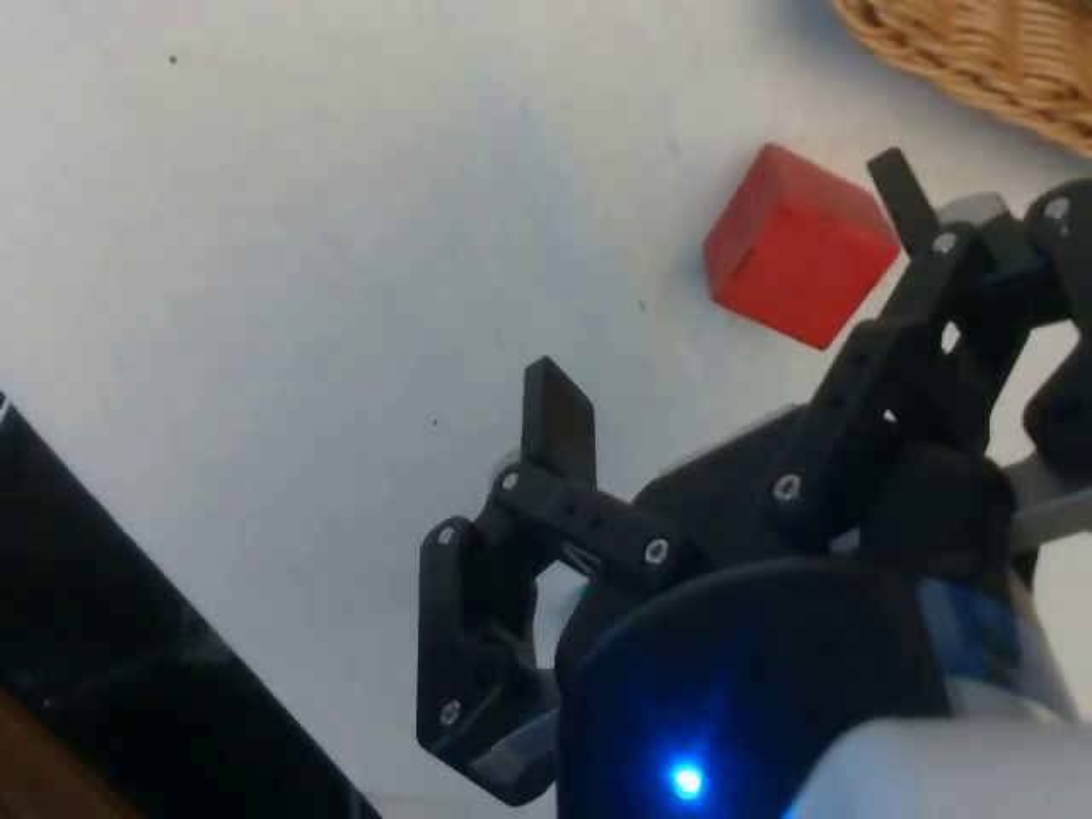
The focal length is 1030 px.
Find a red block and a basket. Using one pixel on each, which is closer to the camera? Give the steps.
Red block: at (802, 244), depth ≈ 36.6 cm
Basket: at (973, 53), depth ≈ 32.3 cm
Compare the depths: 32.3 < 36.6
Answer: basket
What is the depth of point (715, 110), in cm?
38.9
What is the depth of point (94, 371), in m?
0.471
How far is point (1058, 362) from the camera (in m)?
0.450
